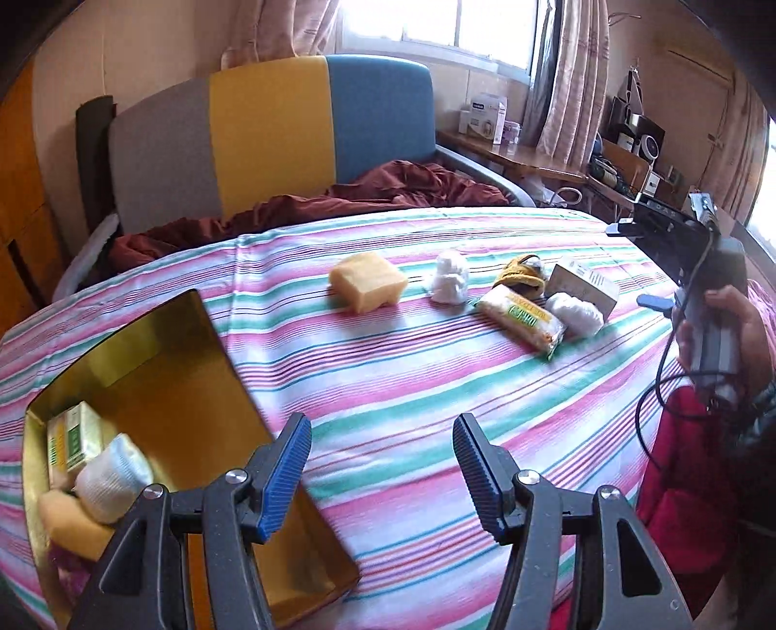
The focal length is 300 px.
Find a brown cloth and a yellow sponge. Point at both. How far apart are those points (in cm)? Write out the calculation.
Brown cloth: pixel (400, 184), depth ≈ 59.3 cm
Yellow sponge: pixel (367, 281), depth ≈ 28.9 cm
Offset across the image ≈ 28.6 cm
Depth offset = 59.3 − 28.9 = 30.4 cm
Total distance = √(offset across the image² + depth offset²) = √(28.6² + 30.4²) = 41.7 cm
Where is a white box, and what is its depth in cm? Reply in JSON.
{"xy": [489, 108], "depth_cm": 94.2}
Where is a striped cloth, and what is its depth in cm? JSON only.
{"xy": [381, 384], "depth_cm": 25.0}
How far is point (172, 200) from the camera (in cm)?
69.0
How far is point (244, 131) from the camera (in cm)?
66.2
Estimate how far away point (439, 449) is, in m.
0.211
